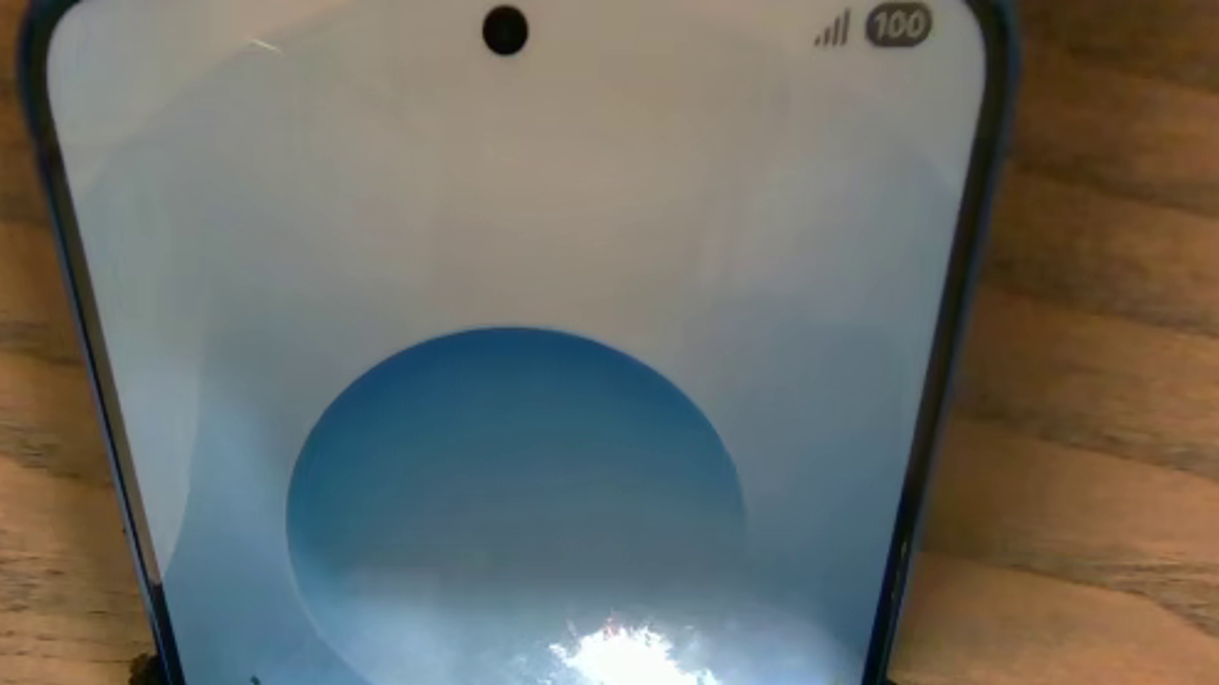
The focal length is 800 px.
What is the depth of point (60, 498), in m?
0.09
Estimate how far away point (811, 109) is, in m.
0.06
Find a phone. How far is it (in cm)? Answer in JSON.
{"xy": [523, 257], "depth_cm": 6.4}
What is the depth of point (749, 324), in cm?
6.6
